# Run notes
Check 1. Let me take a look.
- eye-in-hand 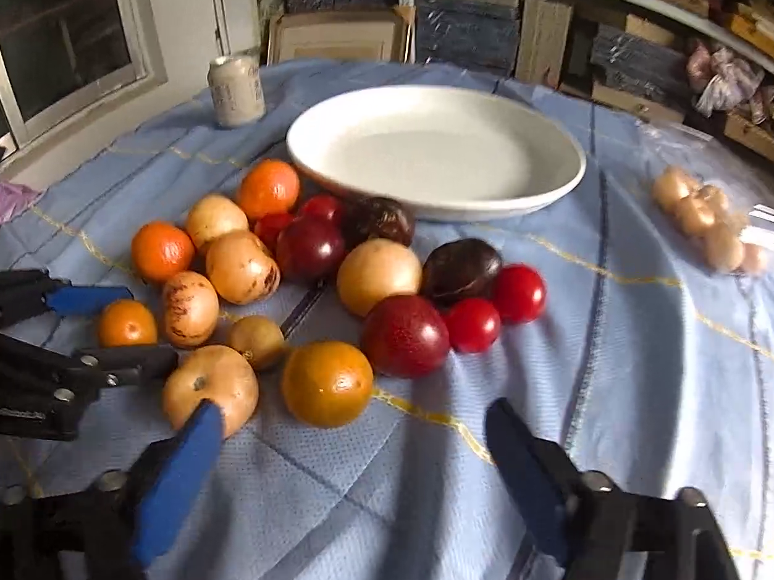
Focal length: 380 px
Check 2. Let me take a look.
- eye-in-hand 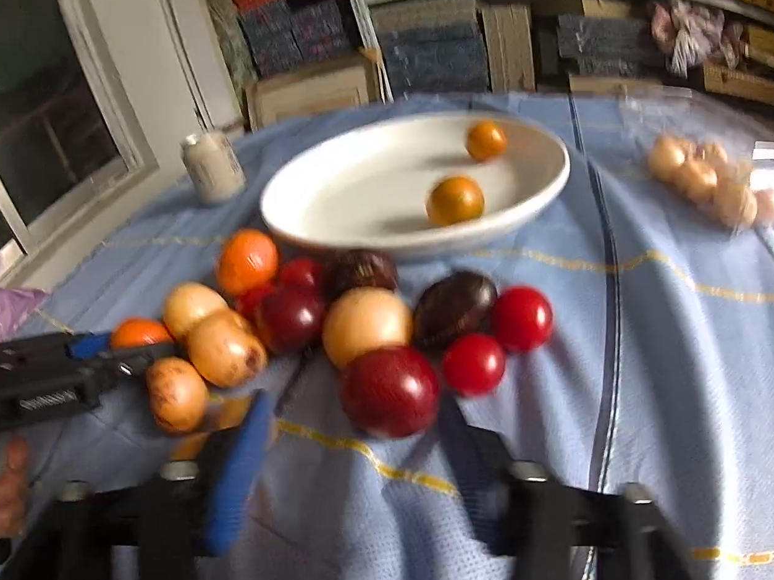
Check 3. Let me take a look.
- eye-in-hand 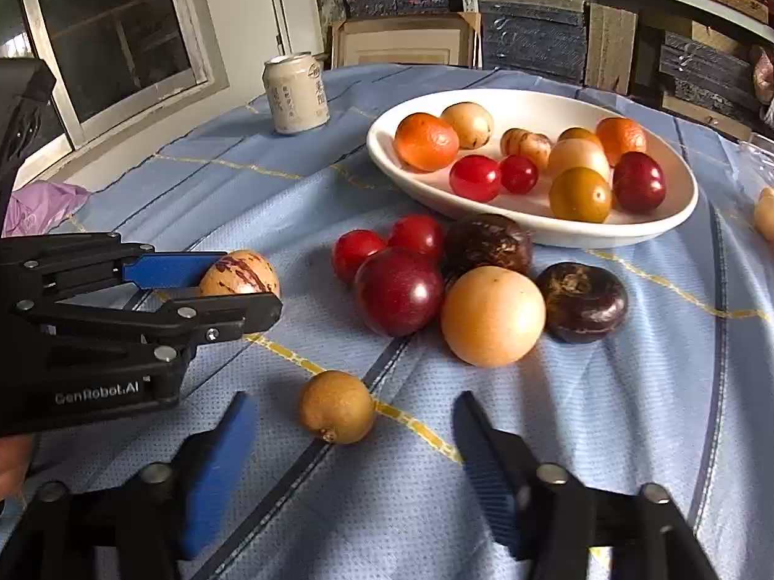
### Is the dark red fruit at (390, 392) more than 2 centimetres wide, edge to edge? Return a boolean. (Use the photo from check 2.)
True

